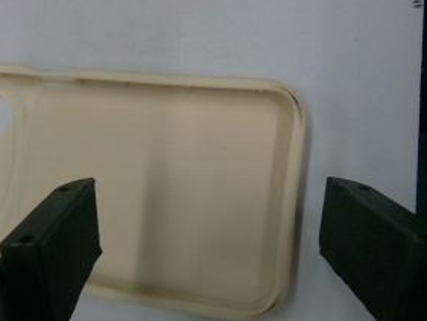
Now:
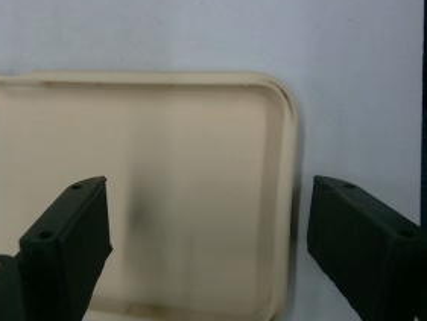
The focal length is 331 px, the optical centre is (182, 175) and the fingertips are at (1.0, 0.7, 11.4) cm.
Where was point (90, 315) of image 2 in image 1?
[103, 293]
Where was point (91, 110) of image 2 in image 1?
[118, 107]
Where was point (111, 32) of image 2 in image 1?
[140, 38]
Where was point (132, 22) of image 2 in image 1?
[160, 30]
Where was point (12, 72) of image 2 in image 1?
[49, 68]
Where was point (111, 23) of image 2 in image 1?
[141, 30]
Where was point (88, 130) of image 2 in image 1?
[114, 125]
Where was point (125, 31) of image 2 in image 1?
[153, 37]
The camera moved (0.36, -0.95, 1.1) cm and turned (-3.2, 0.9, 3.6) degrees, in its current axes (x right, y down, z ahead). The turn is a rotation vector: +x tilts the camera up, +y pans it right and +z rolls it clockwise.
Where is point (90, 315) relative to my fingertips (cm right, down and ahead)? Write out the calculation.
Same point in image 1: (103, 293)
Lens distortion: small
Without the rotation = (103, 293) rotated by (3.2, -0.9, -3.6) degrees = (106, 278)
Disparity in y = 278 - 315 = -37 px
Pixels from centre = 278 - 175 = 103 px
Depth = (focal length * move down - pixels from centre * move ahead) / disparity = (331 * (-0.95) - 103 * 1.1) / (-37) = (-314.45 - 113.3) / (-37) = -427.75 / (-37) = 11.6 cm
Right of the camera = (x - centre x) * depth / focal length = (90 - 182) * 11.6 / 331 = -3.2 cm
Down from the camera = (y - centre y) * depth / focal length = (315 - 175) * 11.6 / 331 = 4.9 cm
Offset = (right, down, depth) - fingertips = (-3.2, 4.9, 11.6) - (1.0, 0.7, 11.4) = (-4.2, 4.2, 0.2) cm
Between the fingers? no
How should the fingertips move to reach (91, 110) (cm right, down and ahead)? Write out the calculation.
Same point in image 1: (118, 107)
Lens distortion: small
Without the rotation = (118, 107) rotated by (3.2, -0.9, -3.6) degrees = (107, 92)
Disparity in y = 92 - 110 = -18 px
Pixels from centre = 92 - 175 = -83 px
Depth = (focal length * move down - pixels from centre * move ahead) / disparity = (331 * (-0.95) - (-83) * 1.1) / (-18) = (-314.45 - (-91.3)) / (-18) = -223.15 / (-18) = 12.4 cm
Right of the camera = (x - centre x) * depth / focal length = (91 - 182) * 12.4 / 331 = -3.4 cm
Down from the camera = (y - centre y) * depth / focal length = (110 - 175) * 12.4 / 331 = -2.4 cm
Offset = (right, down, depth) - fingertips = (-3.4, -2.4, 12.4) - (1.0, 0.7, 11.4) = (-4.4, -3.1, 1.0) cm
Between the fingers? no
